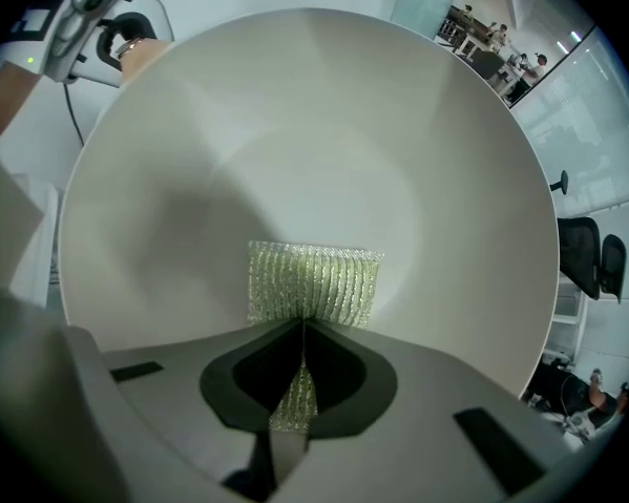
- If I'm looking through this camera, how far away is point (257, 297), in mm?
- About 122 mm
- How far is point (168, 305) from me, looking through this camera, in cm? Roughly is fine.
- About 12 cm
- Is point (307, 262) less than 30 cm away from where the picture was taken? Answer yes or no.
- Yes
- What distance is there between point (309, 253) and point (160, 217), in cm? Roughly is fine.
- About 16 cm
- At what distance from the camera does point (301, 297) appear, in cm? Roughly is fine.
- About 12 cm
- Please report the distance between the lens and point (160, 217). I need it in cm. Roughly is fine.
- About 12 cm
